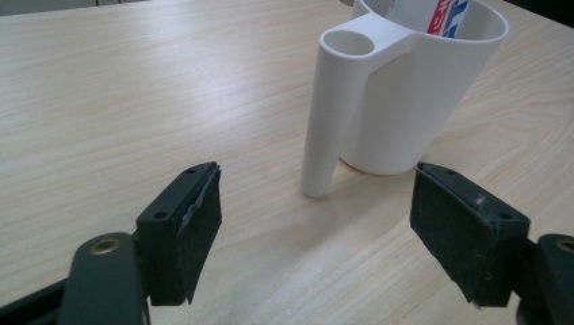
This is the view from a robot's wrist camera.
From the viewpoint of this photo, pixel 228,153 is 199 millimeters away.
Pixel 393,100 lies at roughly 151 millimeters from the camera.
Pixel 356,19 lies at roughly 126 millimeters from the camera.
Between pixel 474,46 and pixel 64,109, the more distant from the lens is pixel 64,109.
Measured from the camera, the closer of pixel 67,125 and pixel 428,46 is pixel 428,46.
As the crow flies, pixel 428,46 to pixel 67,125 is 228 millimeters.
